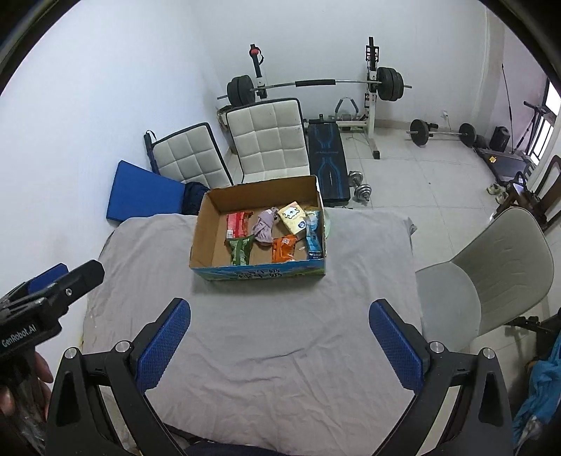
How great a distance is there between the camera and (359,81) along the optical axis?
1.353 metres

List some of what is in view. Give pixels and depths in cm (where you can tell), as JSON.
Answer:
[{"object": "beige chair", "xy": [491, 267]}, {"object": "open cardboard box", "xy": [202, 241], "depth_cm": 56.2}, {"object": "grey cloth-covered table", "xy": [281, 333], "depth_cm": 46.7}]

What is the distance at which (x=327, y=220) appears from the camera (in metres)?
0.592

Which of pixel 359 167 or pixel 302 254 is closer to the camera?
pixel 302 254

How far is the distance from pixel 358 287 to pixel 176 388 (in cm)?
53.8

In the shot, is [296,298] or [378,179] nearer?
[296,298]

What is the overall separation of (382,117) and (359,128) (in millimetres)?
299

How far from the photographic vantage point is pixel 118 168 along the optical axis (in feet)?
2.484

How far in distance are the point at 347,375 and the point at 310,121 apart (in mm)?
2014

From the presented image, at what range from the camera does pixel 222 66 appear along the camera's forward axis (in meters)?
1.515

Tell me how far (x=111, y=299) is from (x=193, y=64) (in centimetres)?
175.2

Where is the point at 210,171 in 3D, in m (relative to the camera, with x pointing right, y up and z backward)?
(-0.391, 0.374, -1.139)

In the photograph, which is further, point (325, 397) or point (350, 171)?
point (350, 171)

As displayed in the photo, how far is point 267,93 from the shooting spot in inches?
66.76

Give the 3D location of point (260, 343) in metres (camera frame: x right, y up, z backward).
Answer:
(-0.045, -0.247, -0.461)

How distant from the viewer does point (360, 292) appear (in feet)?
1.586

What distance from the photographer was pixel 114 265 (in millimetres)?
649

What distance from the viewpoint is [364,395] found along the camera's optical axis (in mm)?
352
